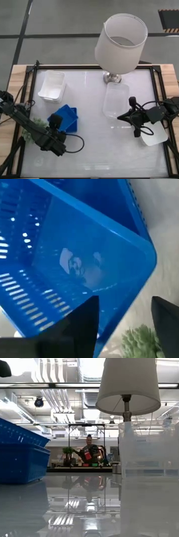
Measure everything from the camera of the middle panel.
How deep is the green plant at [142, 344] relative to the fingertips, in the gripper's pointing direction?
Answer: about 0.025 metres
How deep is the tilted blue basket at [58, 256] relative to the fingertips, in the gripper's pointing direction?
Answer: about 0.149 metres
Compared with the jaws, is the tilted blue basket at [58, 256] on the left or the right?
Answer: left
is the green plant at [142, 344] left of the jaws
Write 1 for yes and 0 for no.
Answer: 0
